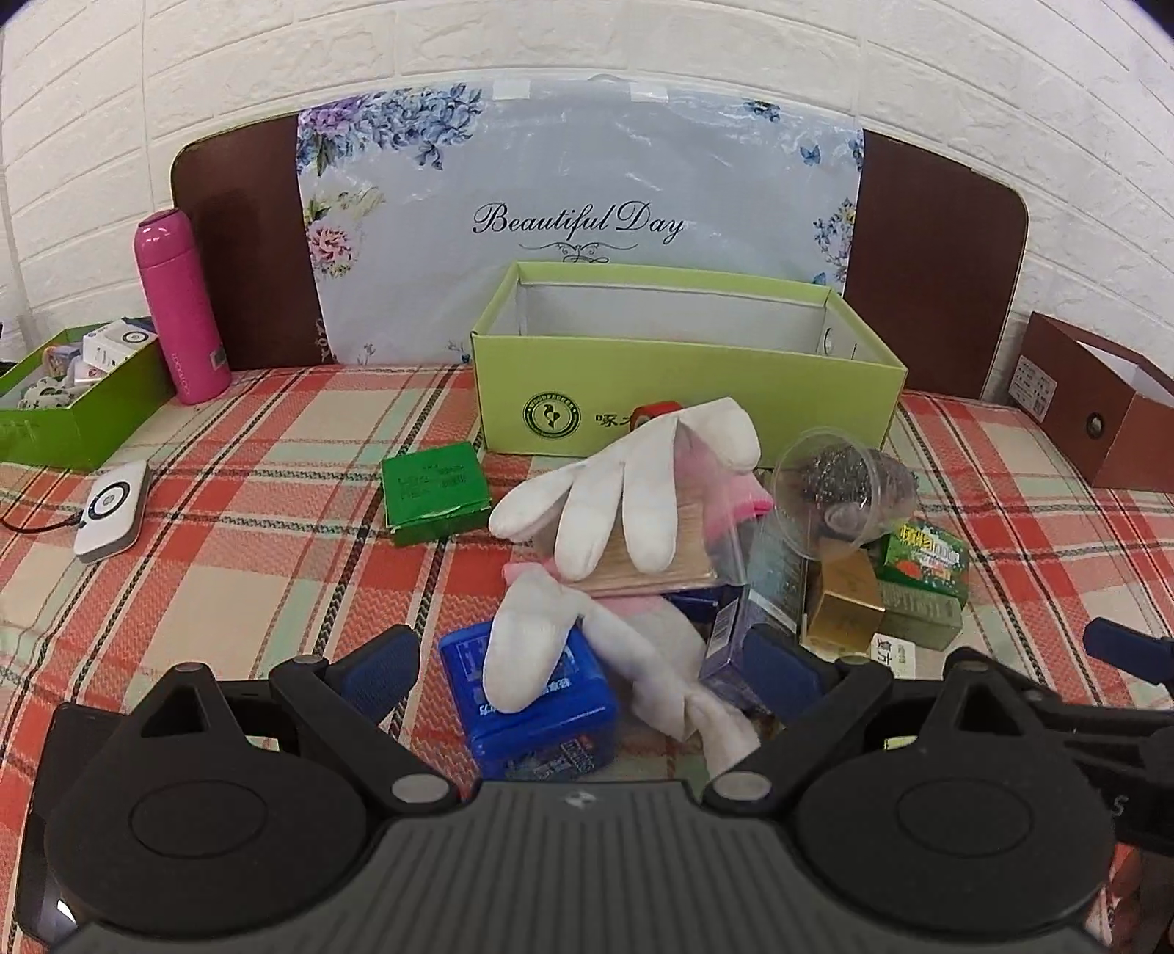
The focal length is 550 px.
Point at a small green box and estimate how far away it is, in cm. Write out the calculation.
Pixel: (434, 492)
Opposite edges: (385, 504), (486, 482)
Size in pixels = sqrt((486 - 385)^2 + (504 - 482)^2) = 103 px
Actual size ≈ 6.2 cm
Depth = focal length * actual size / size in pixels = 550 * 6.2 / 103 = 33.1 cm
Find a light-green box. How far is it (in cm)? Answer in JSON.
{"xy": [572, 343], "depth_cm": 30.8}
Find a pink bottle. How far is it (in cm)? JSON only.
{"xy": [169, 269], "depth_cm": 36.1}
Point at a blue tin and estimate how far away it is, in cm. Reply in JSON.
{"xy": [564, 737], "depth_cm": 17.5}
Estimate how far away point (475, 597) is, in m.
0.28
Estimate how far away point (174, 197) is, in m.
0.38
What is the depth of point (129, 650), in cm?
22.6
